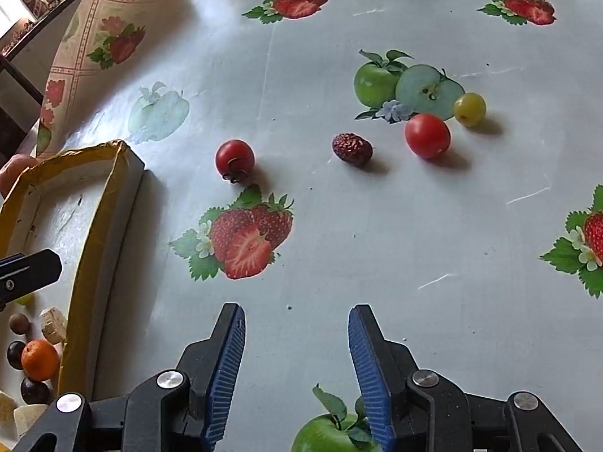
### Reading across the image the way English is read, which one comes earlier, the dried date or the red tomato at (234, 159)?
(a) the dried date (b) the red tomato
b

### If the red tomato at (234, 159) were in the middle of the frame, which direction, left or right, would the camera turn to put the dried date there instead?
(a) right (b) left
a

